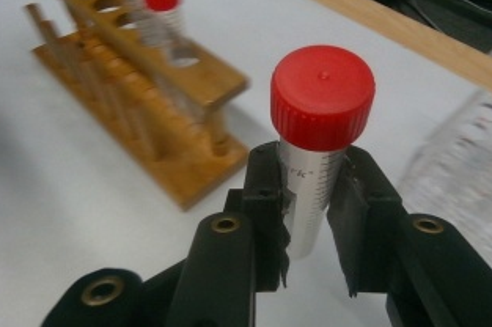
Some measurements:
Gust hitting the red cap at column 323, row 82 on its outward-facing side: would it move right or left in the photo?
left
If this photo were flipped top-to-bottom, on which side would the red cap at column 323, row 82 appear, right or left?
right
